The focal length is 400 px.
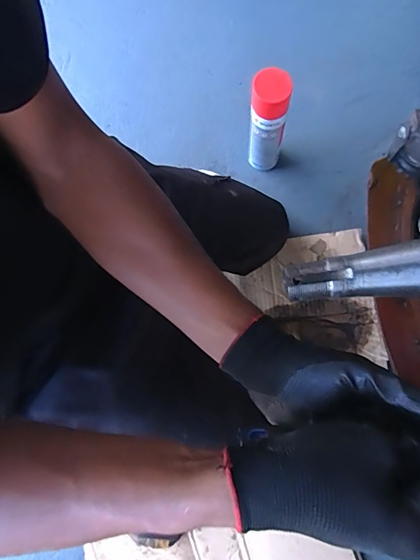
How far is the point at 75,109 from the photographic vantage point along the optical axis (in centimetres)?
33.5

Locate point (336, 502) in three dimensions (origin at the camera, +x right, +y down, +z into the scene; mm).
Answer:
(77, 134, 240)

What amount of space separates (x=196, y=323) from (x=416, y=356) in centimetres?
21.5

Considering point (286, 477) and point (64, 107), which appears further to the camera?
point (64, 107)

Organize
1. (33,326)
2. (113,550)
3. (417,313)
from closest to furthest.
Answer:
(417,313)
(33,326)
(113,550)

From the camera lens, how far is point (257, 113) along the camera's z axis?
0.69 meters

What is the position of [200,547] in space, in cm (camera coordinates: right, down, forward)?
(-1.7, 48.0, 72.4)

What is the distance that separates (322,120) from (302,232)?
35.0 cm

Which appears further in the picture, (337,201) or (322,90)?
(322,90)

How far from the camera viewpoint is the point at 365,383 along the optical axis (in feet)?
0.94

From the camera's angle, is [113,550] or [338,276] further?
[113,550]

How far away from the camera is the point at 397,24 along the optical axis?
98.2 centimetres

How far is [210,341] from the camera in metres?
0.35

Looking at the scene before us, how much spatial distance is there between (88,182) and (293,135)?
0.78m

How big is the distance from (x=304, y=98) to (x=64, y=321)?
0.89 metres

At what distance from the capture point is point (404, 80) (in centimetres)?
92.0

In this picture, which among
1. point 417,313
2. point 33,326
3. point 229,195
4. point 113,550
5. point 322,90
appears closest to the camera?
point 417,313

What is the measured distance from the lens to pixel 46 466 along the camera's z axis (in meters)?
0.28

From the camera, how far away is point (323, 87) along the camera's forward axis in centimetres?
103.5

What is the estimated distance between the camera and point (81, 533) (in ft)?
0.90

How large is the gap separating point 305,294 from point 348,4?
1132 mm

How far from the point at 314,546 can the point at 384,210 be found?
639 mm

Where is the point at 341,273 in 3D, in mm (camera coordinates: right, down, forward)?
(88, -4, 267)
